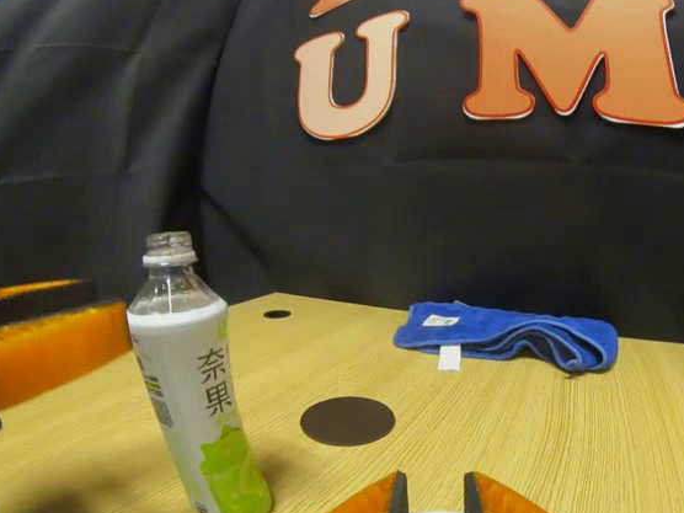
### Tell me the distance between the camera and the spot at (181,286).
177 mm.

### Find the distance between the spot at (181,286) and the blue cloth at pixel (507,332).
410 mm.

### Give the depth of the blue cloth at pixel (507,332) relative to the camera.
455 mm.

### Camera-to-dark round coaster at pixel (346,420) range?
339 mm.

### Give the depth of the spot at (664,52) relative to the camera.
312 mm.

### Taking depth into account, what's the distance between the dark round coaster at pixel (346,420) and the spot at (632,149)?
503 mm.

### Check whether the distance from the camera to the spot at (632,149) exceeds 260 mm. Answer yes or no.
Yes.

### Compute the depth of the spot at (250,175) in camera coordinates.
886 mm.

